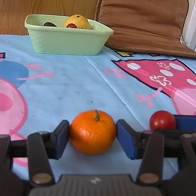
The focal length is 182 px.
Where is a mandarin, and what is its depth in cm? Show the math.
Pixel: (93, 132)
Endpoints: (70, 132), (116, 132)
Size in the image = 116 − 70 = 46 px
Physical size ≈ 3.7 cm
Distance from the camera = focal length × physical size / size in the image = 182 × 3.7 / 46 = 14.6 cm
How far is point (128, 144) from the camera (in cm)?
11.5
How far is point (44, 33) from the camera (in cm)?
29.3
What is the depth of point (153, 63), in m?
0.380
